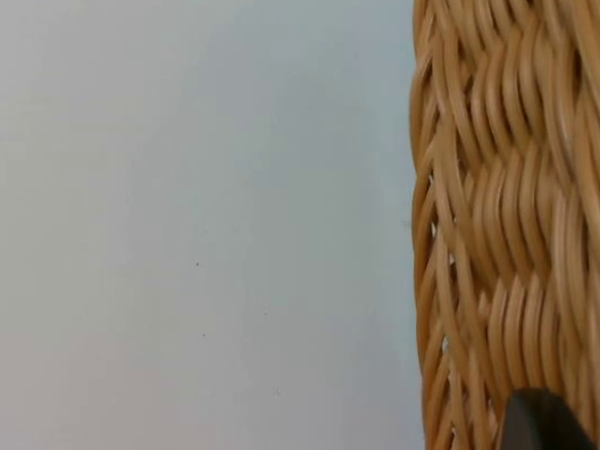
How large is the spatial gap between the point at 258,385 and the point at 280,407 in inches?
0.56

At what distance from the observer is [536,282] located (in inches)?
4.55

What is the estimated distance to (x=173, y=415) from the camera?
11.30 inches

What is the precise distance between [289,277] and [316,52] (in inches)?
5.17

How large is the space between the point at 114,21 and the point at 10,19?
0.04m

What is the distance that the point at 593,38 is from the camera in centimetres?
10.6

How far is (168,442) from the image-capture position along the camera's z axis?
28.3cm

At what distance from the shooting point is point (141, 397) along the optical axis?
0.927 feet

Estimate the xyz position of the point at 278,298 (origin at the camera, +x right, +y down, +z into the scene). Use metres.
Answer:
(-0.010, 0.035, 0.328)

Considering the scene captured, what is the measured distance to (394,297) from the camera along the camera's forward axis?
36.4cm

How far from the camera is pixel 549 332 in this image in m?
0.11

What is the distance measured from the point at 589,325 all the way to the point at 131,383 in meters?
0.21

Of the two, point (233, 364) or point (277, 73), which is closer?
point (233, 364)

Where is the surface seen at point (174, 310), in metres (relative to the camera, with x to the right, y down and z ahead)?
(-0.054, 0.037, 0.300)

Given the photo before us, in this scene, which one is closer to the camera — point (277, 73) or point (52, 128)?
point (52, 128)

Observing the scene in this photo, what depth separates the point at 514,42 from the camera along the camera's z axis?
4.82 inches

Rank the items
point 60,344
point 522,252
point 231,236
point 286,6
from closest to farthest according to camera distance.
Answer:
1. point 522,252
2. point 60,344
3. point 231,236
4. point 286,6

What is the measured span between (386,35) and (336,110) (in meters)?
0.07

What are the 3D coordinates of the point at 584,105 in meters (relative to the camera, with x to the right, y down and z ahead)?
(0.044, -0.019, 0.108)

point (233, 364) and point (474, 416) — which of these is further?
point (233, 364)

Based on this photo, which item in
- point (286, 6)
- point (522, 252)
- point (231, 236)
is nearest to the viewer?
point (522, 252)

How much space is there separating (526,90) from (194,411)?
0.713 feet

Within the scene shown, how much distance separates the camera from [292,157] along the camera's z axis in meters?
0.36
